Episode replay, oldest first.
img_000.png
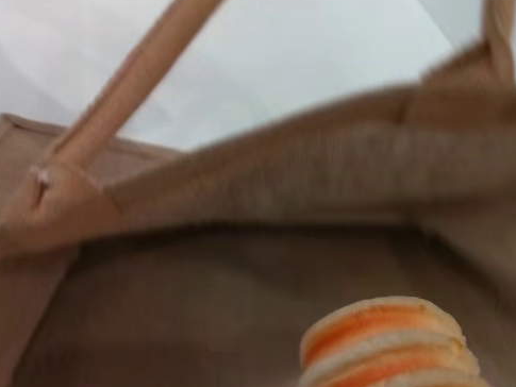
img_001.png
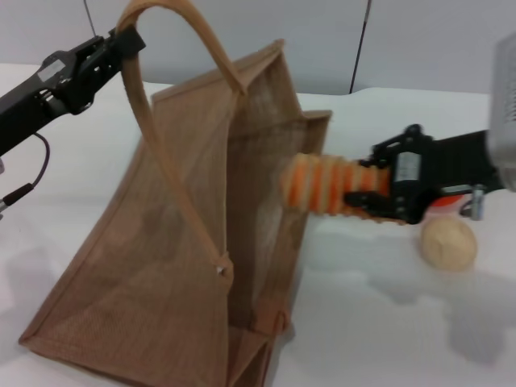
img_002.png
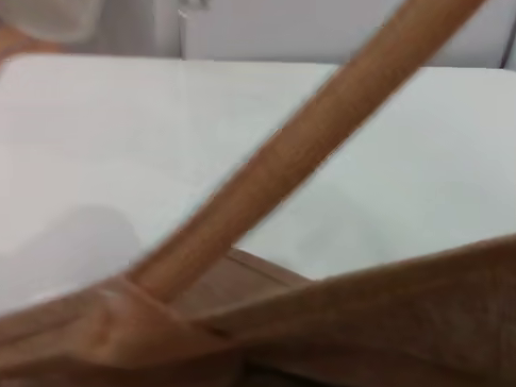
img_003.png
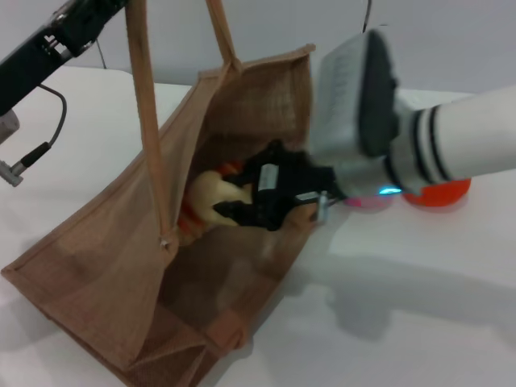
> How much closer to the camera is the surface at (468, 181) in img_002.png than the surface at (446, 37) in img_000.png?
8.5 in
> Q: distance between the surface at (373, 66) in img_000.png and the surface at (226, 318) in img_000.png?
14.6 in
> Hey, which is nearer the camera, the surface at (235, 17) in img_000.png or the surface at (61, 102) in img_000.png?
The surface at (61, 102) in img_000.png
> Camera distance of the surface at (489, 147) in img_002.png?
23.5 in
